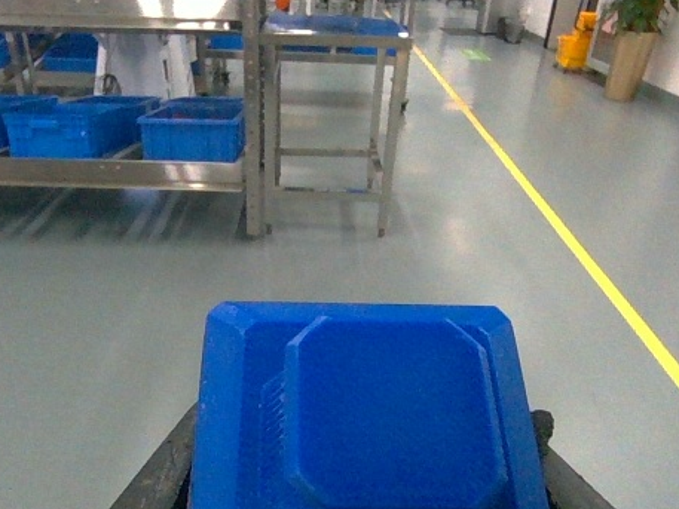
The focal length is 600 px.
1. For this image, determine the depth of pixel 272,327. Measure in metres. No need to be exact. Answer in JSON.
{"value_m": 0.07}
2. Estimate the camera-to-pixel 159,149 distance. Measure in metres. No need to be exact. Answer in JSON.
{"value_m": 2.14}
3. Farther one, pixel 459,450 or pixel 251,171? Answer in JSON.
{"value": "pixel 251,171"}
